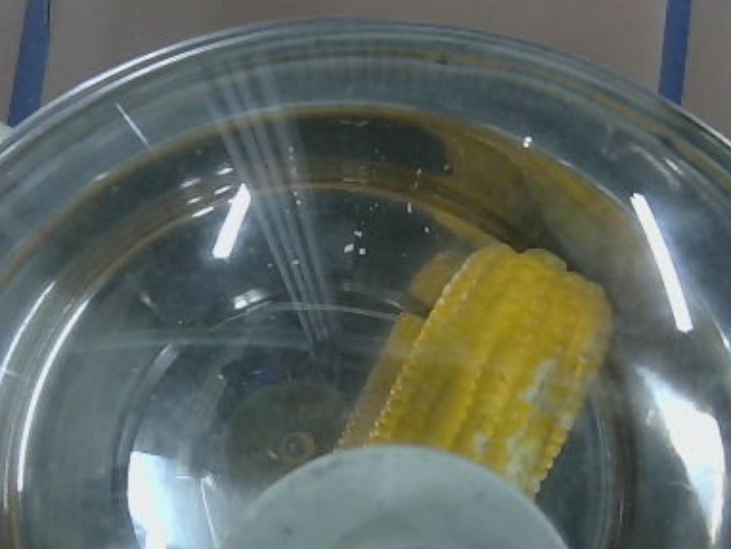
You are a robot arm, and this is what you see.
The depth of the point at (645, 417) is 25 cm.
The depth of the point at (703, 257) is 22 cm.
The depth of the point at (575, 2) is 36 cm.
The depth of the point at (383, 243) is 26 cm.
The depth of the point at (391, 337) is 26 cm.
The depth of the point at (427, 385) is 25 cm.
